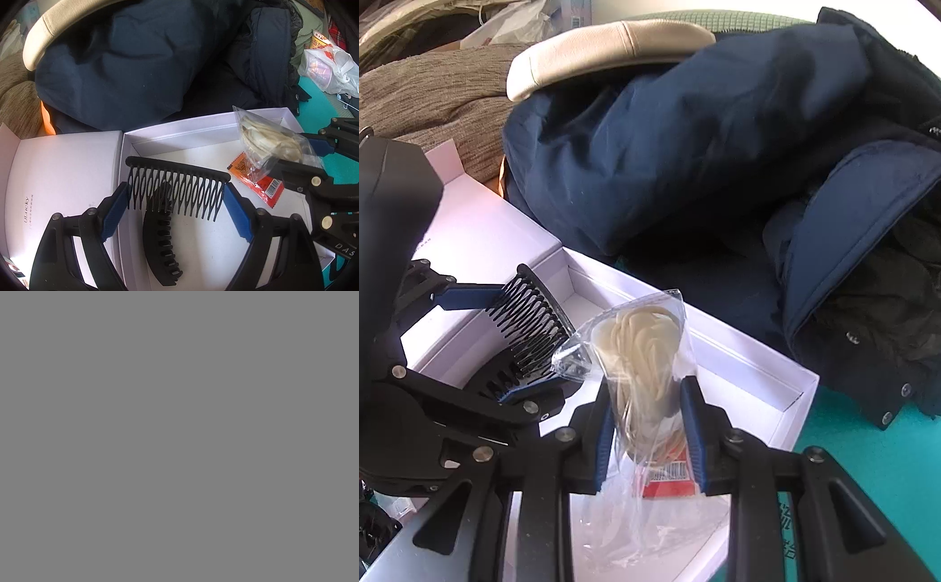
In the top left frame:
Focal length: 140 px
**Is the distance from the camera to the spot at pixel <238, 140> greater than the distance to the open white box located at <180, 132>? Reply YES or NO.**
YES

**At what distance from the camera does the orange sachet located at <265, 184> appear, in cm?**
Approx. 13.4 centimetres

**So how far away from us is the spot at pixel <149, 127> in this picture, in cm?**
Approx. 14.0 centimetres

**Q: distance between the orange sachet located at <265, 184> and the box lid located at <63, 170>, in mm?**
Approx. 228 millimetres

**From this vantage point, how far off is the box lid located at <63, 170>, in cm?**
Approx. 10.9 centimetres

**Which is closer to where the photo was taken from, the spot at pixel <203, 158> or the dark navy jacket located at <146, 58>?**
The dark navy jacket located at <146, 58>

